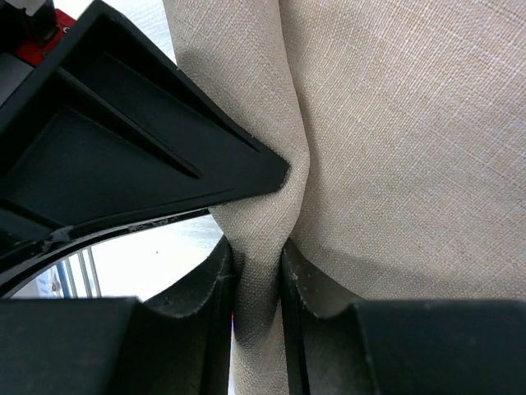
What left-right shift would put the TCP in line with the cloth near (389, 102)?
Answer:
Right by 5 centimetres.
Tell me whether the jaws would still fall short of the cloth once pushed 0.7 centimetres along their axis.
Answer:
Yes.
